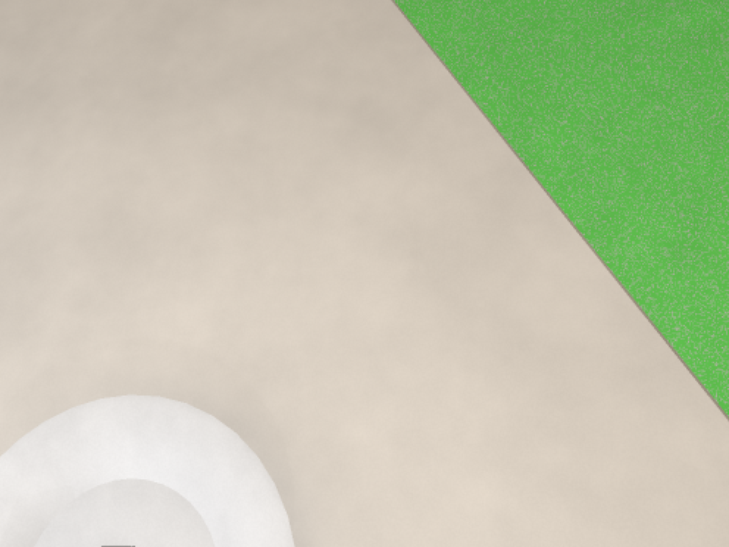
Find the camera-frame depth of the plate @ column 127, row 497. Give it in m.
0.28 m
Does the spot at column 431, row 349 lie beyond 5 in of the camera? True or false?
True
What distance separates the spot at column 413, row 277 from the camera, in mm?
308 mm
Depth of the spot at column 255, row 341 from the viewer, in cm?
30 cm
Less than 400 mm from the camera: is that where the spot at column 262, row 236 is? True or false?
True
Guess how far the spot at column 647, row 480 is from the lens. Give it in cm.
26 cm
